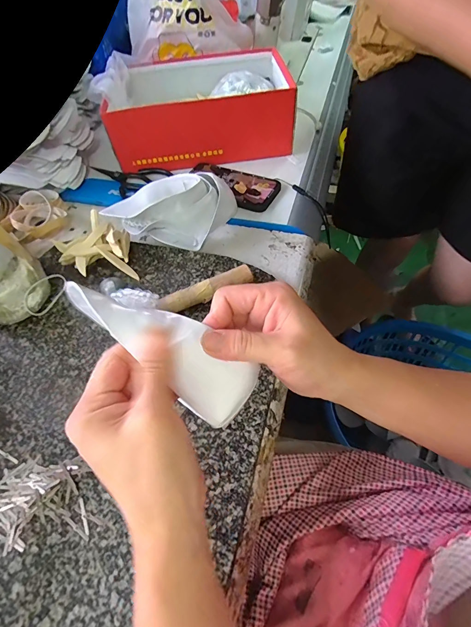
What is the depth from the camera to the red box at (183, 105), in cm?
60.5
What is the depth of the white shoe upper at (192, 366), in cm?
19.8
